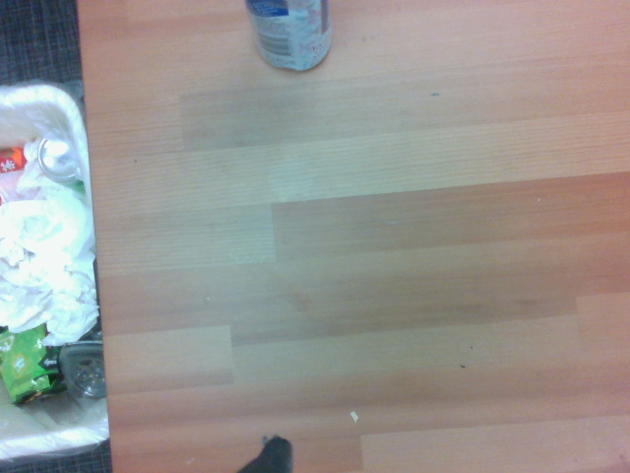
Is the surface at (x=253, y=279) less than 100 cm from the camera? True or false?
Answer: true
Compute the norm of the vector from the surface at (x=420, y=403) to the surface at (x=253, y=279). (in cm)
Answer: 17.0
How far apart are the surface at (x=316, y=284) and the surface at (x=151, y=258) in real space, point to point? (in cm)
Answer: 13.9
